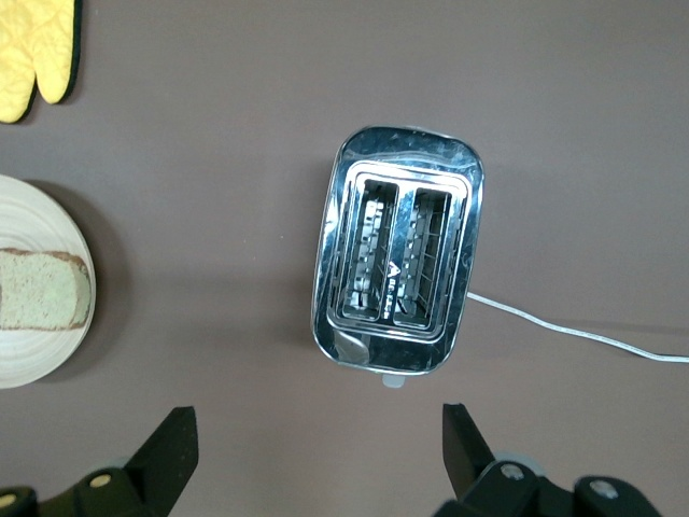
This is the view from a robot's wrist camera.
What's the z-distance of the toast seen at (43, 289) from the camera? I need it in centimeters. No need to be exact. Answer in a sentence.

The toast seen at (43, 289) appears at a camera distance of 57 cm.

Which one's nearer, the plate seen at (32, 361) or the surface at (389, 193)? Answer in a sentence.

Of the plate seen at (32, 361) and the surface at (389, 193), the camera is closer to the surface at (389, 193).

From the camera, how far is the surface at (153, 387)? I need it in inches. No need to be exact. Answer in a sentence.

The camera sees the surface at (153, 387) at a depth of 24 in.

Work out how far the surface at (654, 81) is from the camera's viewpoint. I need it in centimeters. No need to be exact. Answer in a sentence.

Measured from the camera, the surface at (654, 81) is 56 cm away.

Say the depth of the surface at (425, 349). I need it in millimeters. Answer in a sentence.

From where the picture was taken, the surface at (425, 349) is about 422 mm away.

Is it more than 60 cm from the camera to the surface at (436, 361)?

No.

